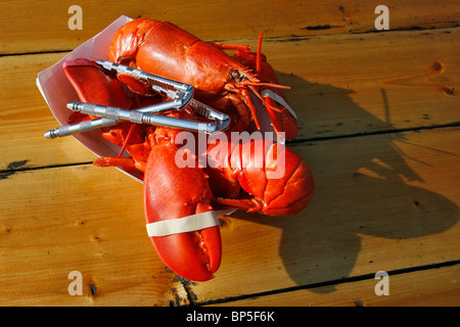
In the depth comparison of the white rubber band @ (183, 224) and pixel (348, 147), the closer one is the white rubber band @ (183, 224).
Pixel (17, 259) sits 586mm from the camera.
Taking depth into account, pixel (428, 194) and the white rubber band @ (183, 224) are 284mm apart.
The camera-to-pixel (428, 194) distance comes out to 659mm.
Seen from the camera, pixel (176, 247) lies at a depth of 535mm.
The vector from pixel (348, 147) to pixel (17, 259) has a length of 357mm.
